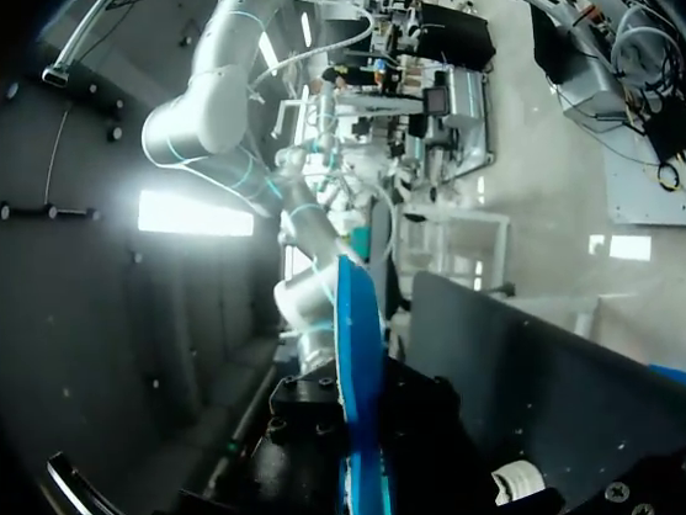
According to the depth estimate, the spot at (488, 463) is 0.220 m from the camera.
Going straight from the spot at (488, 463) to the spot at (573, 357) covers 0.202 m.
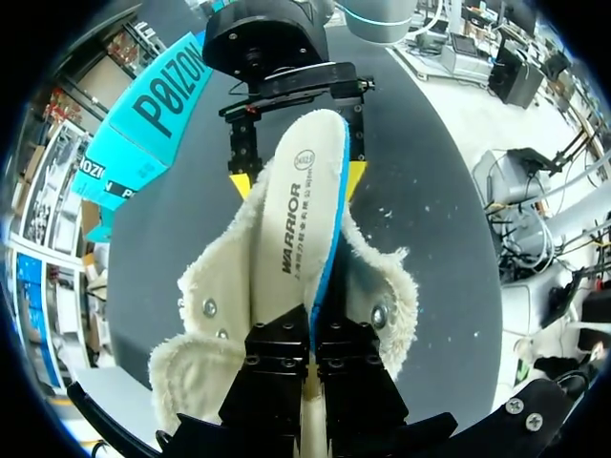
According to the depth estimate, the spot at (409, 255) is 0.155 m from the camera.
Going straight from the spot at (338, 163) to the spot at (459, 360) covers 0.194 m.
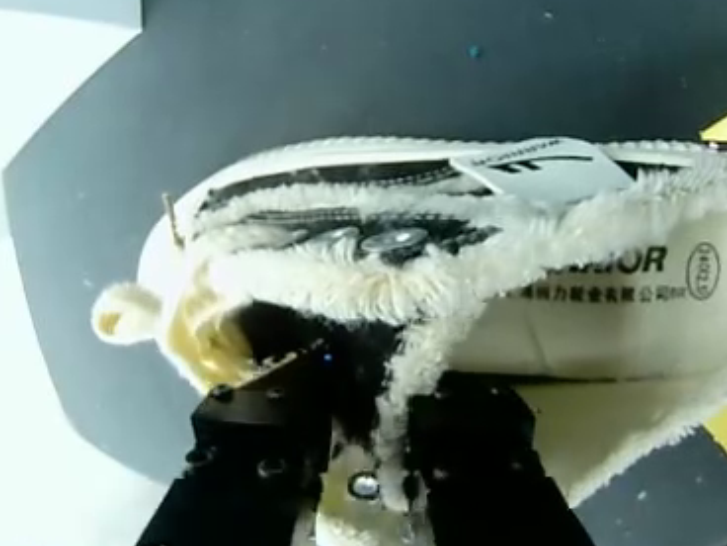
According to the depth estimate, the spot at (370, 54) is 0.150 m from the camera.
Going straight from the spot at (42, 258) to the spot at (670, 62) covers 0.511 m.
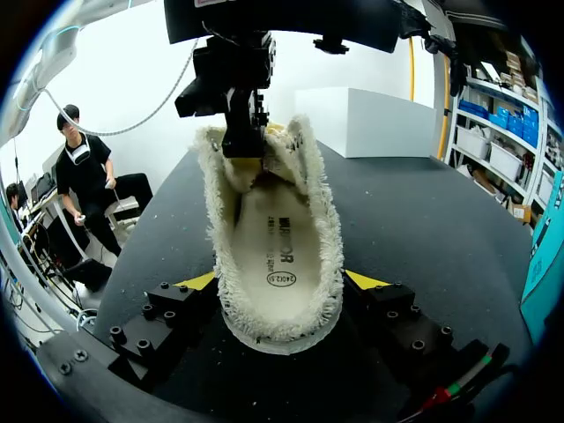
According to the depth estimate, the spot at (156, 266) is 0.139 m from the camera.
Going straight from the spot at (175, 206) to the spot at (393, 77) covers 1.899 m.
